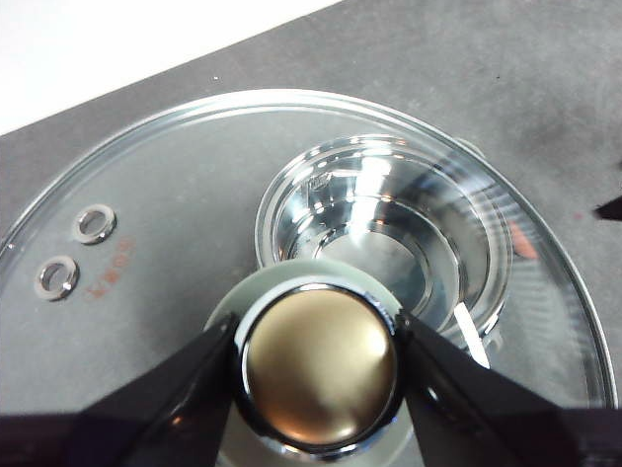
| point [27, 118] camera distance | 0.650 m. |
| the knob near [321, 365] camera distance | 0.104 m. |
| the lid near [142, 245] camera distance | 0.558 m. |
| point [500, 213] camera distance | 0.212 m. |
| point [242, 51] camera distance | 0.735 m. |
